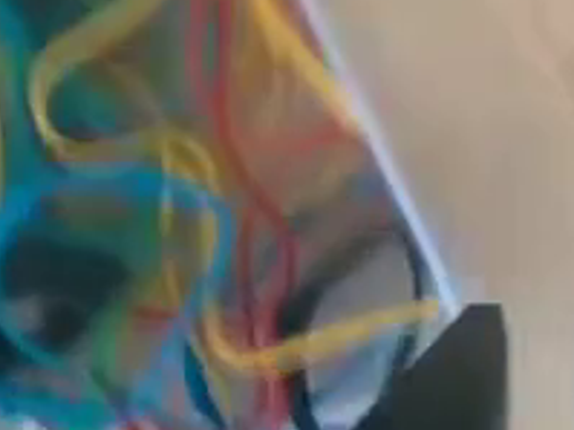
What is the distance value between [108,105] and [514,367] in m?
0.11

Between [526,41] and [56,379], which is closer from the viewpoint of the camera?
[526,41]

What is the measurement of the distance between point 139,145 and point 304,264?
45 millimetres

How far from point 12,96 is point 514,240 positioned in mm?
117

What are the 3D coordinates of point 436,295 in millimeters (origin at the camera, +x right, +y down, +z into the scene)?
(35, 18, 213)

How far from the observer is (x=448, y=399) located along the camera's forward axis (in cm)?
8.0

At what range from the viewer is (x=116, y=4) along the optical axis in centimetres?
21.5

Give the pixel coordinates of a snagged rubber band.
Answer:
(139, 53)

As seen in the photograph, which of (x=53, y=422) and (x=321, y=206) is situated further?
(x=53, y=422)

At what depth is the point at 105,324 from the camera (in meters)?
0.23

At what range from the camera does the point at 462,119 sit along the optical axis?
8.13 inches

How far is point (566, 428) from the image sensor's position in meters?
0.21

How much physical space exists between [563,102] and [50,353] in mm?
132

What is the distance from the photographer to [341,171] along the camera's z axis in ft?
0.69

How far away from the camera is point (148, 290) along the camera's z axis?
22.2 centimetres

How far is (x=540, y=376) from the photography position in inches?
8.37

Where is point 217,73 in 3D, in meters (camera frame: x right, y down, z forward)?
(-0.014, -0.031, 0.212)
